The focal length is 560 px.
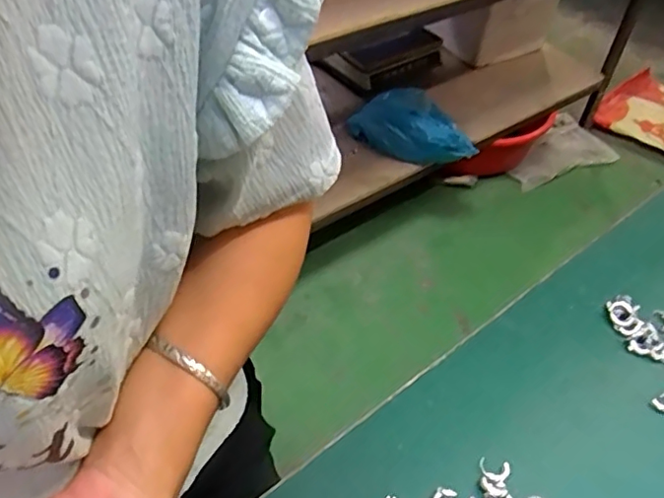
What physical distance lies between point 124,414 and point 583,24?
2.122 m

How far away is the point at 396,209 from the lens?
1513 millimetres

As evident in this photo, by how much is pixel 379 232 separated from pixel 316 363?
1.525 ft

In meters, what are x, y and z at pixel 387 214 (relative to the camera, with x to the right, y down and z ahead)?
(0.150, -0.093, 1.513)

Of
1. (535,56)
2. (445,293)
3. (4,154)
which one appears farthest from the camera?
(535,56)

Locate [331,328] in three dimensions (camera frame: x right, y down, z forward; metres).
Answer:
(-0.001, 0.172, 1.211)

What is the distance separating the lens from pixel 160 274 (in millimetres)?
280

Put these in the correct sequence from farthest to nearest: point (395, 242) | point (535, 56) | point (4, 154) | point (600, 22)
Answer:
point (600, 22) → point (535, 56) → point (395, 242) → point (4, 154)

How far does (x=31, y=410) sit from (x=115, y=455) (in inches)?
4.05

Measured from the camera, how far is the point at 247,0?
0.233 meters

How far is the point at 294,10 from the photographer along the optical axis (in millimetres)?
240

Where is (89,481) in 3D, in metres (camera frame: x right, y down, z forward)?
(-0.124, 0.119, 0.288)

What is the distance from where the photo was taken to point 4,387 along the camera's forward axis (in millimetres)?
189

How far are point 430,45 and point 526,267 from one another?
2.013 feet

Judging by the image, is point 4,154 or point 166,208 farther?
point 166,208

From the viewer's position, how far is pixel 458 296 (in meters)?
1.249

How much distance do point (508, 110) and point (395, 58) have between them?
13.50 inches

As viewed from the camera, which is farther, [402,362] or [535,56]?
[535,56]

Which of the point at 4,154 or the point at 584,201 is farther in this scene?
the point at 584,201

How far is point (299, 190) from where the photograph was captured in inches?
13.85

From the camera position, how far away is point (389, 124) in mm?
1260

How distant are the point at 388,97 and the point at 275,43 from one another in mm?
1059

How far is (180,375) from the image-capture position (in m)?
0.318
